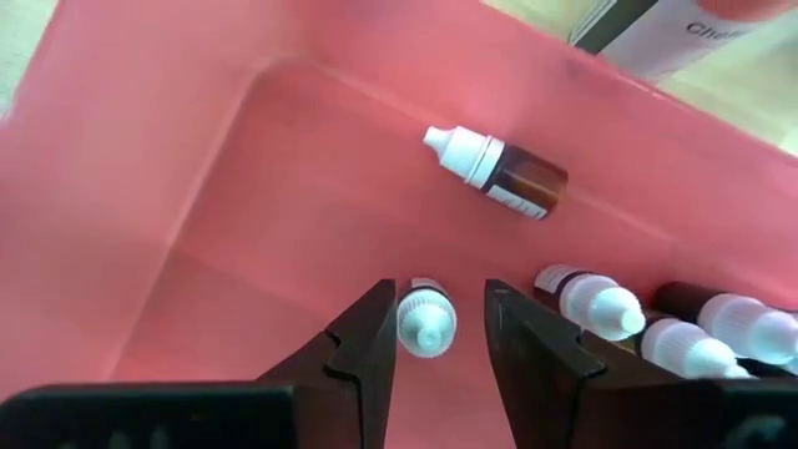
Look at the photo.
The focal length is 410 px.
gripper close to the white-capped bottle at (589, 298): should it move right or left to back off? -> left
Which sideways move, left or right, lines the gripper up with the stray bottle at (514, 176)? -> right
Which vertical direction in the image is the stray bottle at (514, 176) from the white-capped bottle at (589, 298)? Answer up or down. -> up
